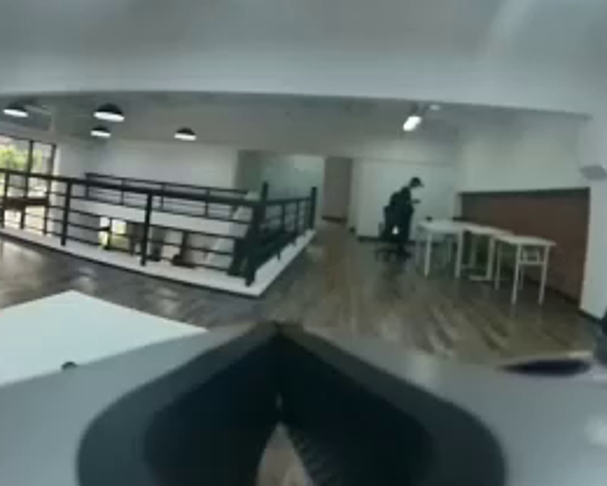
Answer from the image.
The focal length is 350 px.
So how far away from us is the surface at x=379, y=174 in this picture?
~5.46 meters
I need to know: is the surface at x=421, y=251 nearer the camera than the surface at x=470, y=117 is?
no
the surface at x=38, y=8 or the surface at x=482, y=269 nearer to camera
the surface at x=38, y=8
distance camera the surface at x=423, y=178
~5.40 meters
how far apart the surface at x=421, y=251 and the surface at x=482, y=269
~1.01 meters
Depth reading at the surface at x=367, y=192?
~5.56 meters
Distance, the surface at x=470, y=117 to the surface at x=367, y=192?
~1.97 meters
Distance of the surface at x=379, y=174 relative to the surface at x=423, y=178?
~0.70 meters
